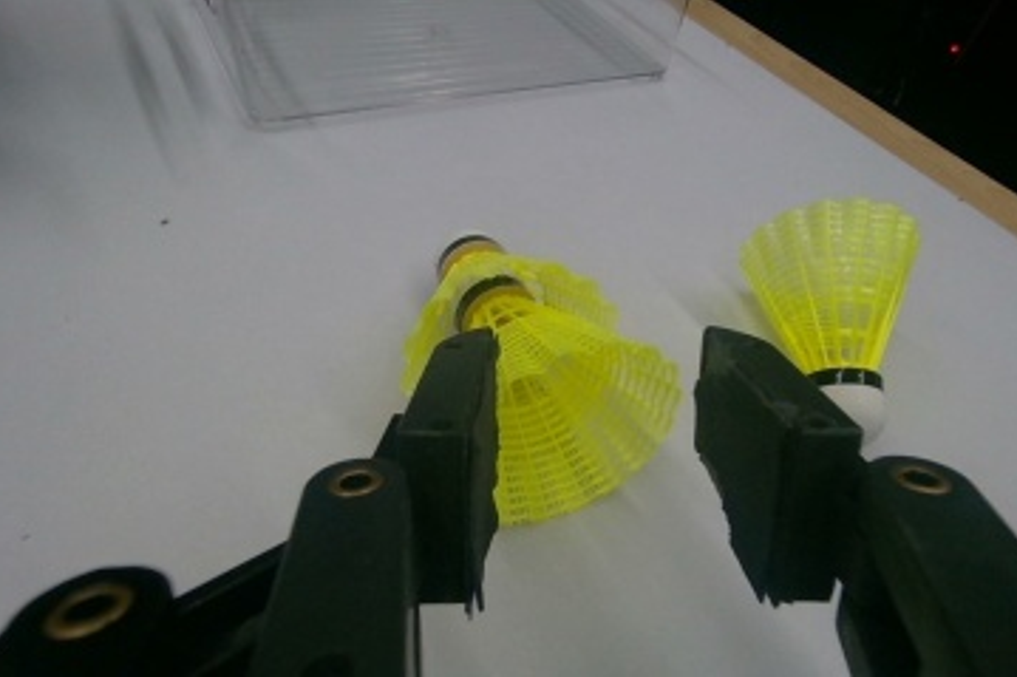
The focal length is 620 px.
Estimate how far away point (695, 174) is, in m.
0.324
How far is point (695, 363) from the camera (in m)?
0.233
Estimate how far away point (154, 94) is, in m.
0.290
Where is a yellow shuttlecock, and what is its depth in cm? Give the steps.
Pixel: (584, 383)
Endpoints: (438, 289), (623, 480)
Size in pixels = √((623 − 438)² + (480 − 289)²) = 266 px
Physical size ≈ 8.1 cm
Depth = focal length × physical size ÷ size in pixels = 620 × 8.1 ÷ 266 = 18.9 cm
